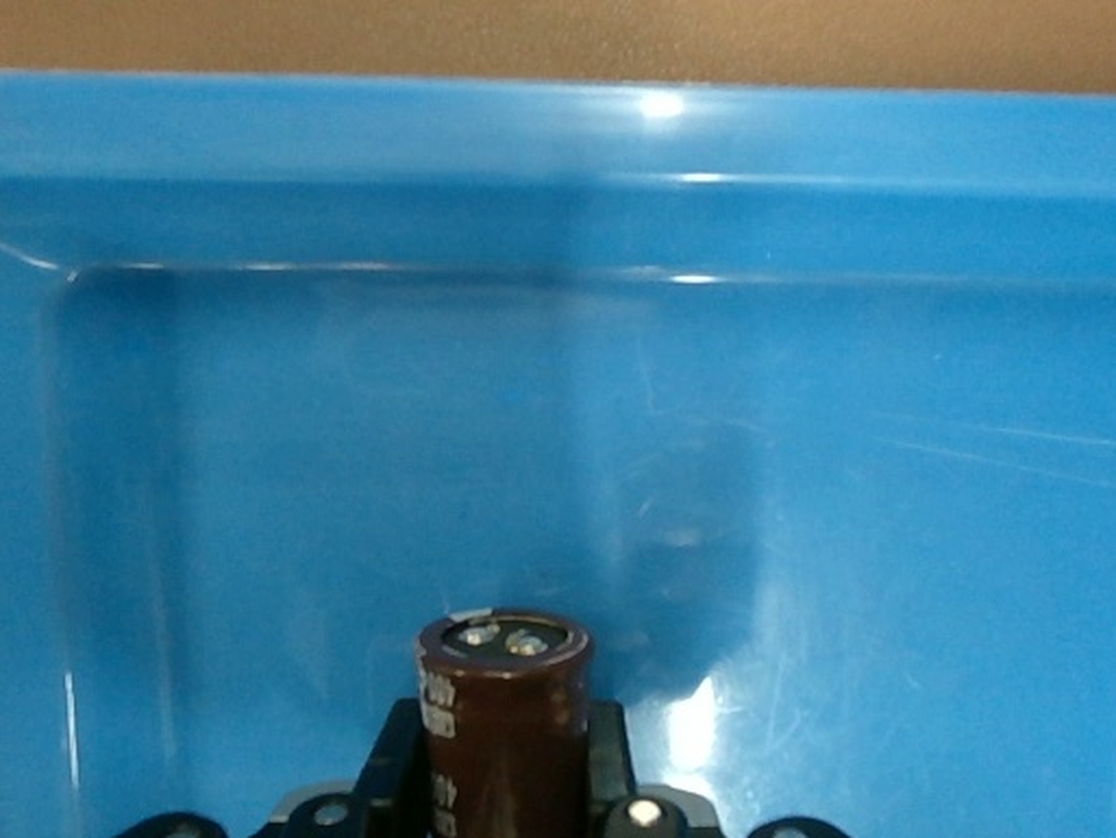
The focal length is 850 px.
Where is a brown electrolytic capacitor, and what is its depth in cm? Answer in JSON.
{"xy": [501, 671], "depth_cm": 12.7}
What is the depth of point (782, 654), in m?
0.16
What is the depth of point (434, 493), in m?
0.15
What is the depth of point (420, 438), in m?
0.15
